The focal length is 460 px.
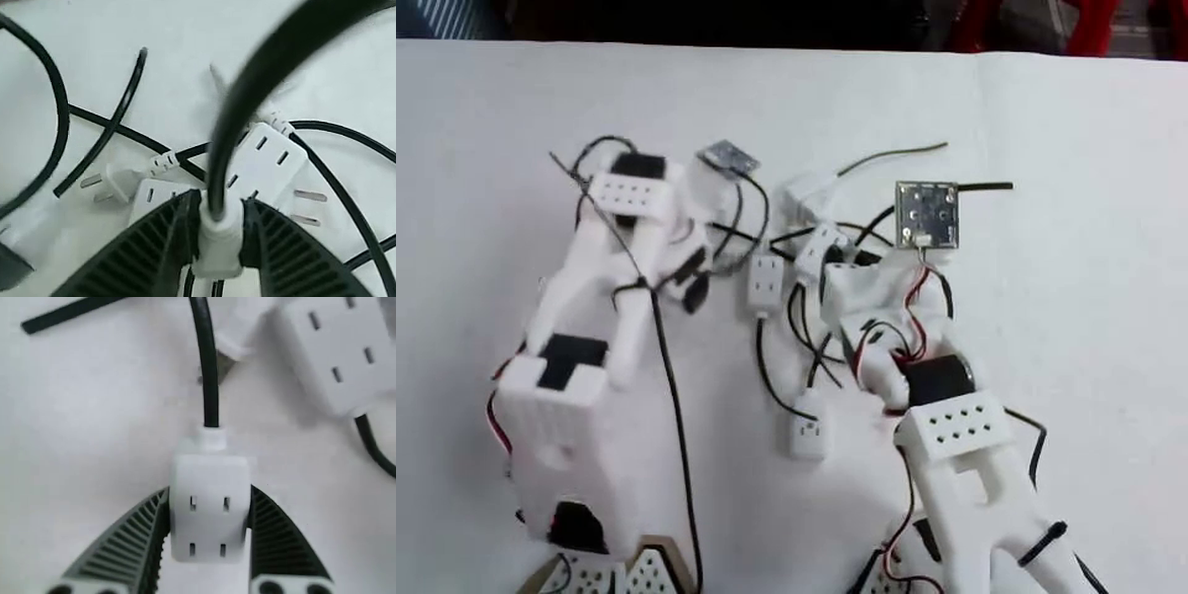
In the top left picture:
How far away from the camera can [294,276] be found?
97 millimetres

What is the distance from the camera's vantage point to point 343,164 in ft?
0.75

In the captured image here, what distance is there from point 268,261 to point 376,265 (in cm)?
11.2

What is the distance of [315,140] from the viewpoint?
23.9 cm

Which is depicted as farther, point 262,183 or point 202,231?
point 262,183

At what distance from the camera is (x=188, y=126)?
264 millimetres

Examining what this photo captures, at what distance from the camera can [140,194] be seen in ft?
0.75

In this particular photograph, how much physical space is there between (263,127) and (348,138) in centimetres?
5.9

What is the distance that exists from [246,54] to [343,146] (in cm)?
8.6

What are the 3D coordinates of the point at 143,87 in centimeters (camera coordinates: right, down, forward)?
(-3.4, -3.8, 28.6)

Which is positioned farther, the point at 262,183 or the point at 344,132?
the point at 344,132

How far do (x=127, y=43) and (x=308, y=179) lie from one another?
0.15m

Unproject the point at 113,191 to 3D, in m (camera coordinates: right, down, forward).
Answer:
(-0.044, 0.023, 0.245)

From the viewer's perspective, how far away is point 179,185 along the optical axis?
0.23 m

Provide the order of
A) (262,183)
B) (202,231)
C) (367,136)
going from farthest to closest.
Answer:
(367,136) → (262,183) → (202,231)

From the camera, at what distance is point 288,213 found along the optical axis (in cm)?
21.6

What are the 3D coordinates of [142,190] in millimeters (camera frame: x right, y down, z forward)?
(-28, 21, 231)

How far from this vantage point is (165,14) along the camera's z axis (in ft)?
1.02

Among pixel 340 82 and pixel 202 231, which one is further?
pixel 340 82

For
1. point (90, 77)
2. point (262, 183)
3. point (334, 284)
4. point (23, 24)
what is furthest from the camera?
point (23, 24)

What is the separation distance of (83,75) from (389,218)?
0.20 meters

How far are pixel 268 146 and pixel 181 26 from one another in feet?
0.44

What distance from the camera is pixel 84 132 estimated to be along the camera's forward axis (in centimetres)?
28.2
